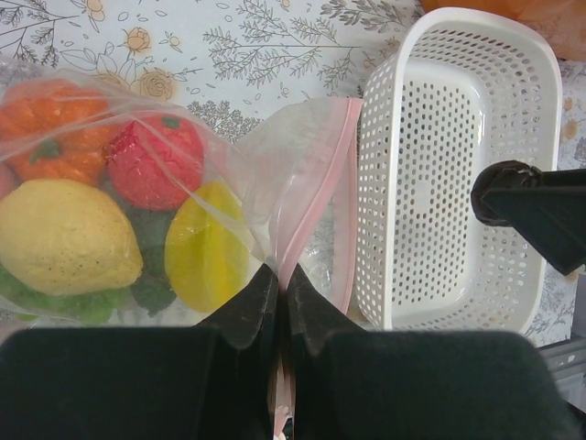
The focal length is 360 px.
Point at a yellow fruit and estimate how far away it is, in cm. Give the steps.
Pixel: (68, 240)
Edge pixels: (71, 181), (71, 294)
Size in the image = 294 - 181 = 113 px
Actual size ~ 7.2 cm
Depth = focal length * actual size / size in the image = 360 * 7.2 / 113 = 22.9 cm
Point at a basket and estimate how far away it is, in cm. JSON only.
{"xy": [467, 98], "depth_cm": 45.0}
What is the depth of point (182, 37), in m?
0.31
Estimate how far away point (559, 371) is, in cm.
62.8
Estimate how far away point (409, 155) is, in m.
0.42
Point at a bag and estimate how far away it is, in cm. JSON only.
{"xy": [139, 220], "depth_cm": 25.0}
